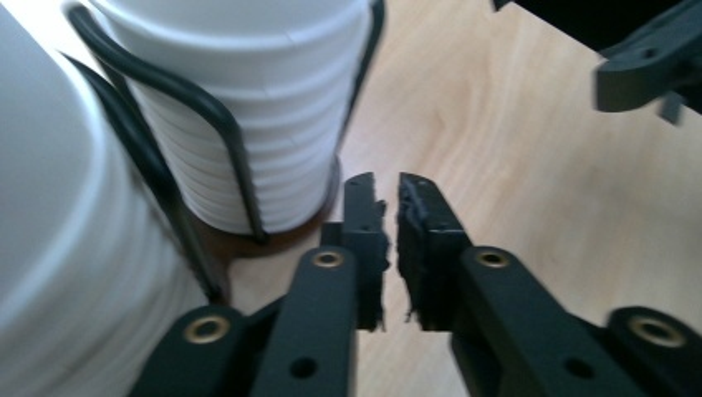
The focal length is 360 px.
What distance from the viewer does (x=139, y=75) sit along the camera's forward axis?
3.83 inches

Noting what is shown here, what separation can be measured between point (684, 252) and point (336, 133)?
0.943ft

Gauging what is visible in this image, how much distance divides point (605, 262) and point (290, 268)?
0.721 ft

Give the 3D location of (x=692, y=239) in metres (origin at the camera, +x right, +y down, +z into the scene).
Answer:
(0.266, 0.031, 0.277)

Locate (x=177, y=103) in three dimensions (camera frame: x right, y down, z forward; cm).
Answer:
(-5.2, -2.9, 10.7)

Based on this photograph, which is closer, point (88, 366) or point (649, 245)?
point (88, 366)

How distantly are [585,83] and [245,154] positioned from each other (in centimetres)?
35.2

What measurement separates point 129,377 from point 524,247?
0.760ft

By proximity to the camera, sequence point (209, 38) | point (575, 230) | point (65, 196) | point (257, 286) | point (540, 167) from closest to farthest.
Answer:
point (65, 196) < point (209, 38) < point (257, 286) < point (575, 230) < point (540, 167)

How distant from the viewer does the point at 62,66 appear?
0.244 ft

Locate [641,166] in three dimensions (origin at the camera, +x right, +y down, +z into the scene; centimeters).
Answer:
(24.8, -2.8, 30.4)

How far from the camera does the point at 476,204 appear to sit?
0.834 feet

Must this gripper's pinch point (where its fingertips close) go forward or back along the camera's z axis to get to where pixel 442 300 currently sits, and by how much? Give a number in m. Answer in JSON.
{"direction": "back", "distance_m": 0.030}

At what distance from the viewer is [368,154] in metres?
0.256

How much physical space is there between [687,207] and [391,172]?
251mm

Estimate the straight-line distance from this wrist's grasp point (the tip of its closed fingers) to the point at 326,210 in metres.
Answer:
0.112

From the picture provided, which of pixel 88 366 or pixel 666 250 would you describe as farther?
pixel 666 250

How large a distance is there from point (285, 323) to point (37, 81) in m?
0.058

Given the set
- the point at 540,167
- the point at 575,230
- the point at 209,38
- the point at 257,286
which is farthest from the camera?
the point at 540,167

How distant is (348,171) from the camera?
0.247 meters

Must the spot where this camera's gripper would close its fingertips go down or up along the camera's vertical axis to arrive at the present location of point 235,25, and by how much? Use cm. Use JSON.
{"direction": "up", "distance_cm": 4.6}

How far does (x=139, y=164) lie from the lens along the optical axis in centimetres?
9.0

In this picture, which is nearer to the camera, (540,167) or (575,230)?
(575,230)

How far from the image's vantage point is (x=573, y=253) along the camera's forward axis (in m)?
0.251

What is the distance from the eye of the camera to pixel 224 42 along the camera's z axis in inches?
3.66

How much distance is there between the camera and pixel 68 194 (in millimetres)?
63

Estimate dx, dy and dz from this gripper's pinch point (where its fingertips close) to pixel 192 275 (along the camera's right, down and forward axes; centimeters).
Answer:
(-7.7, 3.1, 4.1)
